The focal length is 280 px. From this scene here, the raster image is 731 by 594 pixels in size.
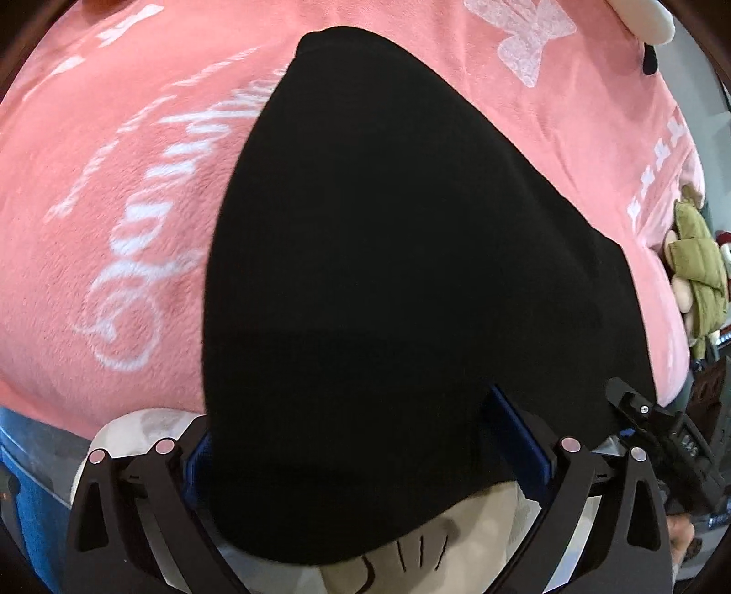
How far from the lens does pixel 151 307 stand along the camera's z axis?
9.0 centimetres

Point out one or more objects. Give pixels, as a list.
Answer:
- pink blanket (114,206)
- green-clad plush (699,274)

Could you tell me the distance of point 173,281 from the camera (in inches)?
3.66

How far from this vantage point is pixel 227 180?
10.3 cm

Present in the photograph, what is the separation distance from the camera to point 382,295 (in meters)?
0.10

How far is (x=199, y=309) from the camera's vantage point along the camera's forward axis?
0.10m

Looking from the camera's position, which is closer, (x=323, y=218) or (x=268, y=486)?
(x=268, y=486)

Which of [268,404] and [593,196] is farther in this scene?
[593,196]

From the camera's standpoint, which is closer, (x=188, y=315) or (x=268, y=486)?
(x=268, y=486)

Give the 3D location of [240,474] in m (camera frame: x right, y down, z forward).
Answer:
(-0.041, 0.054, 0.073)

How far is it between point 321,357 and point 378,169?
78 mm

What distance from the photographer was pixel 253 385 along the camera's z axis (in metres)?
0.08

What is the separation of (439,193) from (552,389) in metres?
0.12

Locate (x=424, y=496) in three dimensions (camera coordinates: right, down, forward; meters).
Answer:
(0.024, 0.078, 0.095)

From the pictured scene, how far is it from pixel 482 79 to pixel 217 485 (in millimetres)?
539

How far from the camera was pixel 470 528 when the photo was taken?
0.13 meters

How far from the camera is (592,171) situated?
1.264ft

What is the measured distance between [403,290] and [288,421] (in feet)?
0.20
